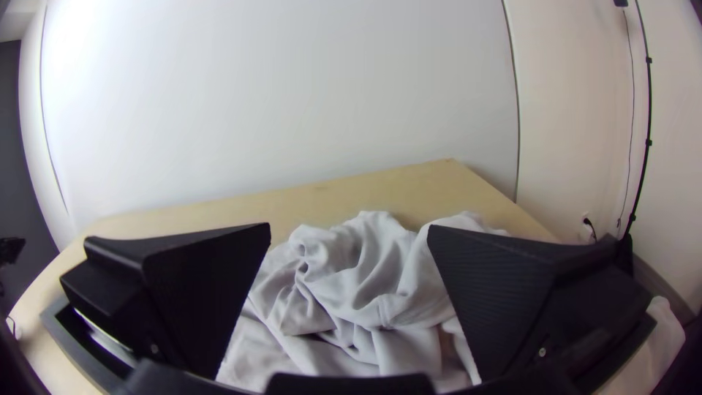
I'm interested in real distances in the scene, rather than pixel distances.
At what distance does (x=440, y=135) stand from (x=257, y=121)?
1.461 ft

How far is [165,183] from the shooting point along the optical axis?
0.577m

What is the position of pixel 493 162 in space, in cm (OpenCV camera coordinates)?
(41.1, -1.2, 63.7)

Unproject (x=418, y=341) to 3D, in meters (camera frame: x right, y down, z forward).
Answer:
(0.050, 0.125, 0.144)

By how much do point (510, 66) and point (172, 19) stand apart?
35.90 inches

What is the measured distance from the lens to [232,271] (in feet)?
0.241

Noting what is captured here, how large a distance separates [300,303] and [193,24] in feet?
2.101

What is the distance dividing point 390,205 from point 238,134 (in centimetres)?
39.2

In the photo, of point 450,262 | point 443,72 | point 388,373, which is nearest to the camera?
point 450,262

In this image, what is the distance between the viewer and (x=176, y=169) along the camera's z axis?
22.35 inches

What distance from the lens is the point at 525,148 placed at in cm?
63.2

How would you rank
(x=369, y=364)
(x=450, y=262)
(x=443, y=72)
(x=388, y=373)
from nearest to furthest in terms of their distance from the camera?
(x=450, y=262) → (x=388, y=373) → (x=369, y=364) → (x=443, y=72)

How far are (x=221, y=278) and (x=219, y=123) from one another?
569 mm

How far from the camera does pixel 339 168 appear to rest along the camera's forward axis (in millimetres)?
603

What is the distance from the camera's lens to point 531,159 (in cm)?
64.7

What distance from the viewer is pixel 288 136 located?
57.0 cm

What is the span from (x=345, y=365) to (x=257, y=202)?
0.428 metres

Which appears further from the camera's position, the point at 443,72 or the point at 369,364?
the point at 443,72

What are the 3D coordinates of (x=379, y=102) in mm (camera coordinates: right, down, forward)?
(68, -148, 564)

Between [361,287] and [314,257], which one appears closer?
[361,287]

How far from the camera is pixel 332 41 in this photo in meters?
0.512

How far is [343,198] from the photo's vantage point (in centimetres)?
46.7
